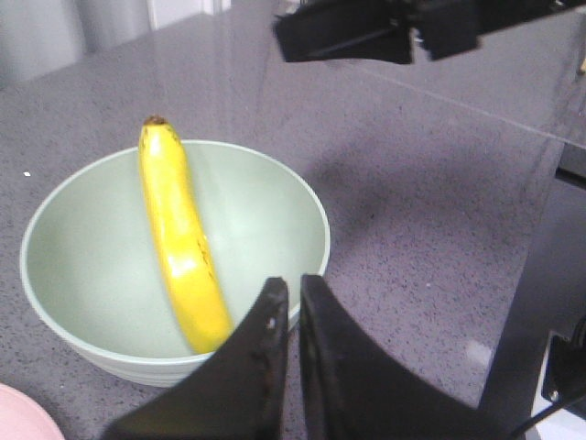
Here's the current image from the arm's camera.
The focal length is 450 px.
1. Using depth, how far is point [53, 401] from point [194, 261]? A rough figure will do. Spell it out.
thirteen centimetres
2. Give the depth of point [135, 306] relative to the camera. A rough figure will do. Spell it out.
thirty-four centimetres
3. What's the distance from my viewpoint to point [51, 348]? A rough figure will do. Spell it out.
thirty-two centimetres
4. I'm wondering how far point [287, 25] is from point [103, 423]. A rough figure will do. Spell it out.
twenty-seven centimetres
